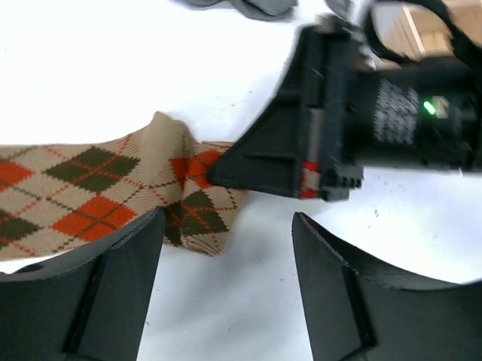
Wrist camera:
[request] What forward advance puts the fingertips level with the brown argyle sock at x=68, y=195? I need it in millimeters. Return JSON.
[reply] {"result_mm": 42}
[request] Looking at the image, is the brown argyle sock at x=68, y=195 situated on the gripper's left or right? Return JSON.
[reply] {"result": "left"}
